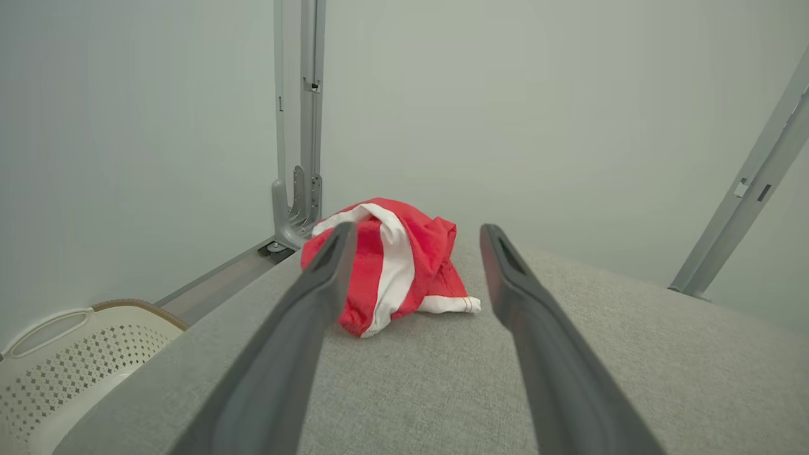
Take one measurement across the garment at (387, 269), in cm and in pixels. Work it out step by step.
True span ~ 11.2 cm
Endpoints: (371, 199), (398, 318)
Span in the image = sqrt((398 - 371)**2 + (318 - 199)**2) = 122 px
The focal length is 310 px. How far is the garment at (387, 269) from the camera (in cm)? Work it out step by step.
Distance = focal length * true span / span in the image = 310 * 11.2 / 122 = 28.5 cm
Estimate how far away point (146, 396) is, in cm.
21.9
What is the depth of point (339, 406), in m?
0.23
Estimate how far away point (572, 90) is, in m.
0.62
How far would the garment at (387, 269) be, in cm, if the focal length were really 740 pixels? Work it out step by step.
Distance = focal length * true span / span in the image = 740 * 11.2 / 122 = 67.9 cm
